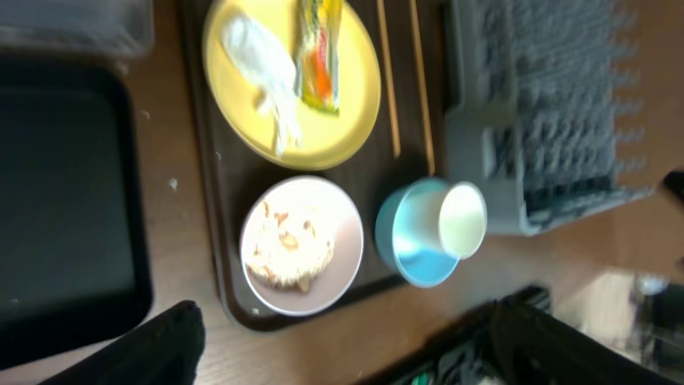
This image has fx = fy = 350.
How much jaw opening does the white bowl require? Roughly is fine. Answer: approx. 12 cm
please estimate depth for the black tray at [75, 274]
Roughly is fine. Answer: approx. 25 cm
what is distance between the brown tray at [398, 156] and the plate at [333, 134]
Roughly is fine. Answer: approx. 9 cm
